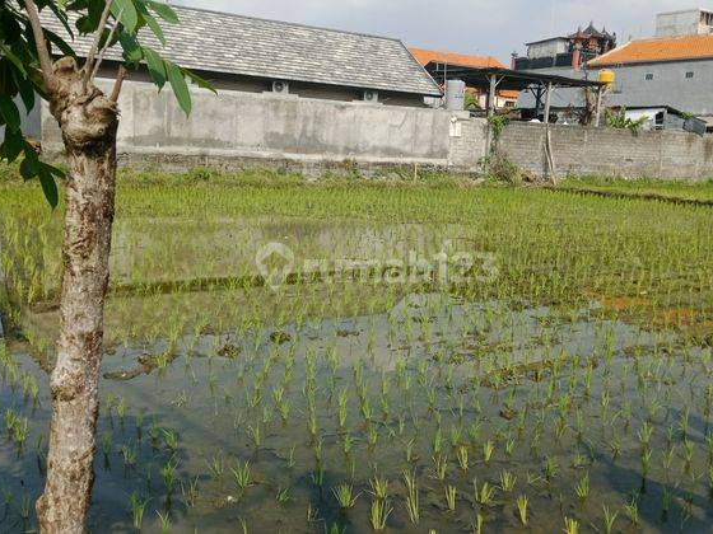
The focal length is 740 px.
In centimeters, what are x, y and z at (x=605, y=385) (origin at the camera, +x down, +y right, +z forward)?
(75, 157, 464)

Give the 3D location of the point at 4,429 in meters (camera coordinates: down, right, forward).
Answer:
(0.78, -1.69, 3.62)

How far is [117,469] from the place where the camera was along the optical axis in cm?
328

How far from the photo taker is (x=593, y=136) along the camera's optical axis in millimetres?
21490

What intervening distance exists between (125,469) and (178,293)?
10.7 ft

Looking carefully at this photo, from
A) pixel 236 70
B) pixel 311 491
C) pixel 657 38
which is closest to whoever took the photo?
pixel 311 491

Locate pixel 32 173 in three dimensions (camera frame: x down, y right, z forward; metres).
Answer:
(-0.23, -0.78, 1.82)

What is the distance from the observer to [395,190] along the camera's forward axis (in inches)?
645

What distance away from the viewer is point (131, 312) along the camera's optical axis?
226 inches

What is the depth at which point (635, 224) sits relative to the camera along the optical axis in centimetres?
1231

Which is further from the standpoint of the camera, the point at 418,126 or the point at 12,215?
the point at 418,126

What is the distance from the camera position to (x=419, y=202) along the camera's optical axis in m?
14.1

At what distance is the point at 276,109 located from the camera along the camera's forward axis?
16.5m

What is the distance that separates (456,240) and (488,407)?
5.84m

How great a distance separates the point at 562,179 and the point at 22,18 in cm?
2019

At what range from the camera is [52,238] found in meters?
8.36

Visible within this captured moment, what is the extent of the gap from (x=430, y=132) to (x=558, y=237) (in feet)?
28.6

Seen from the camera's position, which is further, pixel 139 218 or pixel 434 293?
pixel 139 218

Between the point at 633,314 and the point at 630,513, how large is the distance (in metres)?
3.67

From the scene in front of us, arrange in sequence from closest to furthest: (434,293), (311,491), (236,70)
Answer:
(311,491) < (434,293) < (236,70)

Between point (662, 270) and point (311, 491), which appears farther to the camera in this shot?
point (662, 270)

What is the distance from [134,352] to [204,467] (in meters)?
1.73

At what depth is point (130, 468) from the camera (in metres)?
3.29
